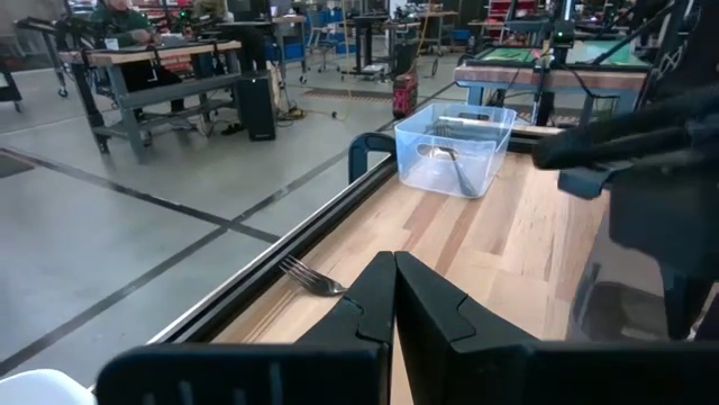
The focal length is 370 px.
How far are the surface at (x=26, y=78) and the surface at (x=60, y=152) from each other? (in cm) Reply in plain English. The straight-line distance between the surface at (x=26, y=78) and the surface at (x=60, y=152) is 263.9cm.
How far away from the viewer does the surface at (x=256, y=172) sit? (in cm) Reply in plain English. The surface at (x=256, y=172) has a depth from the camera of 286.4cm.
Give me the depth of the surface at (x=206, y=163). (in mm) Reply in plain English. The camera sees the surface at (x=206, y=163) at a depth of 3058mm.
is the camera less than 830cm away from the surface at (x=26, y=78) yes
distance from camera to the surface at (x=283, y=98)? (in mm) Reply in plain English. From the lens, the surface at (x=283, y=98) is about 4293mm away.
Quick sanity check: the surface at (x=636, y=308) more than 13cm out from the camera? yes
